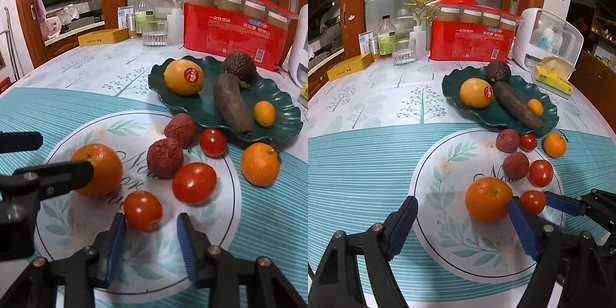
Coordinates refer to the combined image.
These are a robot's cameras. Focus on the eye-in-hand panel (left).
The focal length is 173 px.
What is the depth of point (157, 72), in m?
0.236
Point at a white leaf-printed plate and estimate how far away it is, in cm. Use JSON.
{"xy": [231, 176], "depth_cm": 15.1}
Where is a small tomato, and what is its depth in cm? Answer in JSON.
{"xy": [142, 210], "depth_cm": 11.1}
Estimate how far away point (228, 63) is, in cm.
22.8
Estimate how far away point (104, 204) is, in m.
0.140
